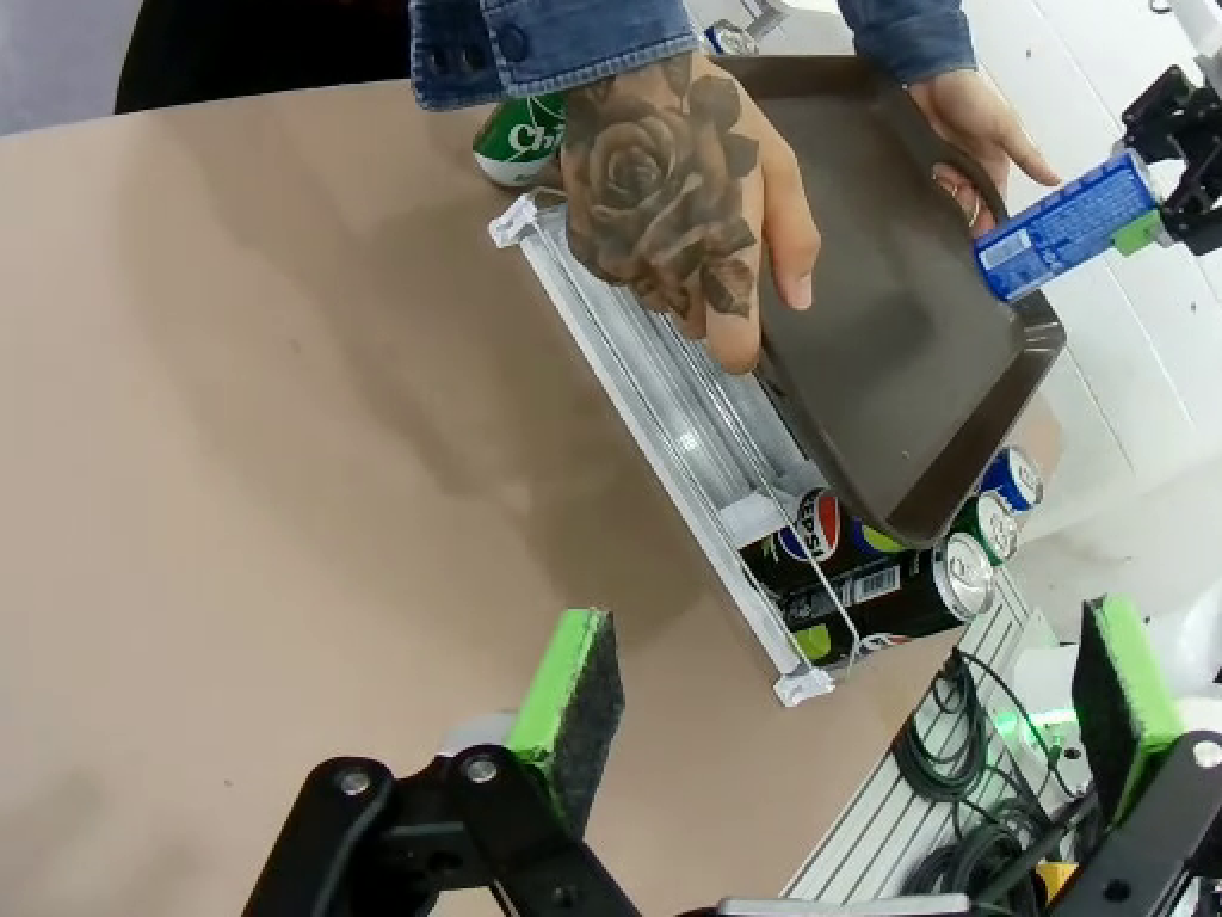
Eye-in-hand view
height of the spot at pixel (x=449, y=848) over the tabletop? 300mm.
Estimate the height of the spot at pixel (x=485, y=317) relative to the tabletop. 0mm.
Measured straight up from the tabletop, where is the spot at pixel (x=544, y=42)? 201mm.
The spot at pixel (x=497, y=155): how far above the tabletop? 25mm.
